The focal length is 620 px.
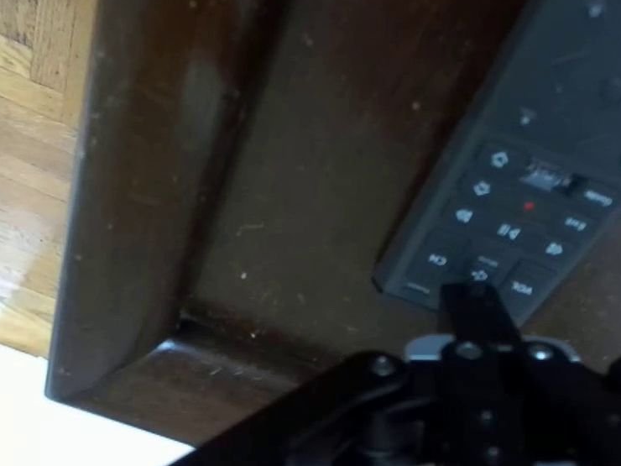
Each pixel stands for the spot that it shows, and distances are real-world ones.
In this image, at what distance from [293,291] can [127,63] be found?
9.6cm

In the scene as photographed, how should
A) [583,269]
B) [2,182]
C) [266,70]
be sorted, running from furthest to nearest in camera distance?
[2,182], [583,269], [266,70]

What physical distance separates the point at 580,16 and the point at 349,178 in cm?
7.5

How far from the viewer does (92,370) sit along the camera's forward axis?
0.672ft

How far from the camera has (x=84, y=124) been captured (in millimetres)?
143

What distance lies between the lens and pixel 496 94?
13.0 cm

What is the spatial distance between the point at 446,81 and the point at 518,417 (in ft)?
0.288

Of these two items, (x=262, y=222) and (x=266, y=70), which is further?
(x=262, y=222)

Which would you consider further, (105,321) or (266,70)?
(105,321)

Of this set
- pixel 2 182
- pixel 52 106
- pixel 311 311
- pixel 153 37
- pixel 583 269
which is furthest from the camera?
pixel 2 182

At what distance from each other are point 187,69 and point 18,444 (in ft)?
4.469

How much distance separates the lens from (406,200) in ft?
0.575

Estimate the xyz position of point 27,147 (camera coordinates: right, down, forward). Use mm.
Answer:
(-463, -140, 1056)

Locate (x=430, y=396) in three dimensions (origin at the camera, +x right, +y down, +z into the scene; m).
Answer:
(0.024, 0.032, 0.118)

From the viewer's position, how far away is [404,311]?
20.3 centimetres

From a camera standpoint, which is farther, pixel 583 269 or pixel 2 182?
pixel 2 182

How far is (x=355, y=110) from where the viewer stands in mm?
161

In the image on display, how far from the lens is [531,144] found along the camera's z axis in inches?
5.36

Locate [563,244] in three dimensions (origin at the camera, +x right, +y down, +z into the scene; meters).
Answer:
(0.065, 0.003, 0.153)

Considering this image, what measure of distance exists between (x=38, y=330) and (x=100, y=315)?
4.246 ft

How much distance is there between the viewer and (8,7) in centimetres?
90.3

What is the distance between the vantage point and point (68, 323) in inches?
7.48

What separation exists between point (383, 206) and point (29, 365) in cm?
141.6
